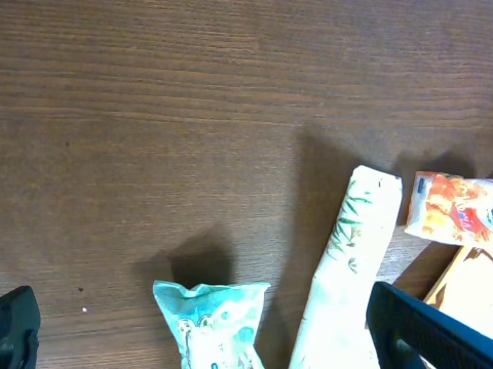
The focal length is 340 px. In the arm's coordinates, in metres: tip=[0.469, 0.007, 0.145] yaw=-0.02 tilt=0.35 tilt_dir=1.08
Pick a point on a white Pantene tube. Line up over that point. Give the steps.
White Pantene tube: pixel (331, 329)
Going straight down, the gripper lands at: (170, 200)
Error right in the picture ≈ 0.119 m
Error up in the picture ≈ -0.096 m
Picture right, in the arm's axes = (cos(yaw), sin(yaw)) = (cos(-0.02), sin(-0.02)) = (1.000, -0.020)
Picture up, in the arm's axes = (-sin(yaw), cos(yaw)) = (0.020, 1.000)
Move = error right · picture right + error up · picture up = 0.119 · (1.000, -0.020) + (-0.096) · (0.020, 1.000) = (0.117, -0.098) m
New position = tip + move = (0.469, 0.007) + (0.117, -0.098) = (0.586, -0.091) m
Distance to move = √(0.117² + (-0.098)²) = 0.153 m
Lined up before moving (within 0.02 m)? 0.153 ≥ 0.02, so no
